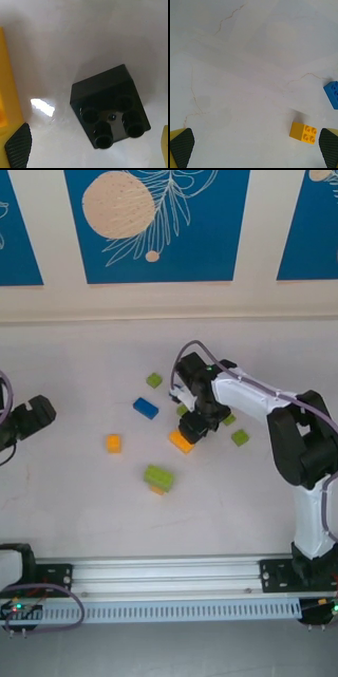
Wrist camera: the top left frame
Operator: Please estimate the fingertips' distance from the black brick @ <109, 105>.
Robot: ~0.6 inches.
